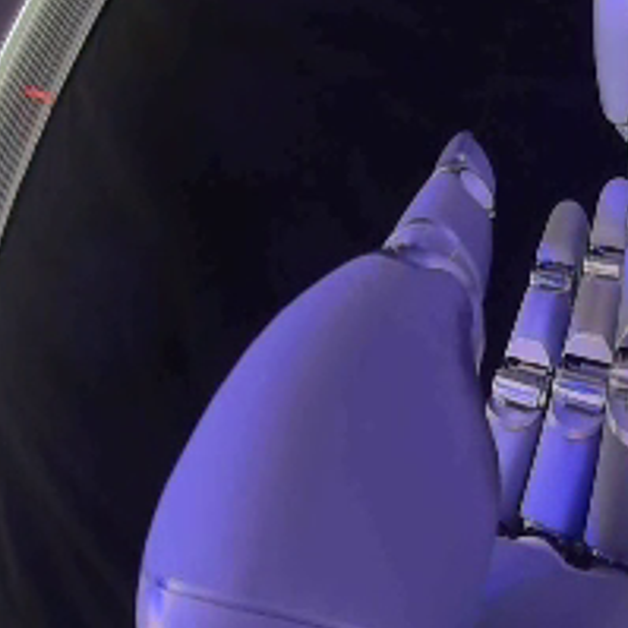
The nearer to the camera, of the spot at pixel (118, 42) and the spot at pixel (241, 225), is the spot at pixel (241, 225).
The distance from the camera to the spot at pixel (184, 86) comes out to 857 mm.
The spot at pixel (194, 380) sits 732 mm from the camera.
Taking depth into account, the spot at pixel (213, 310) and the spot at pixel (222, 33) are 474 mm apart.
Comparing the spot at pixel (222, 33) with the spot at pixel (437, 48), the nearer to the camera is the spot at pixel (437, 48).
The distance separating the spot at pixel (437, 48) and the spot at pixel (194, 380) is roughly 600 mm.
Taking depth into account, the spot at pixel (184, 86) and the spot at pixel (241, 225) are 326 mm apart.
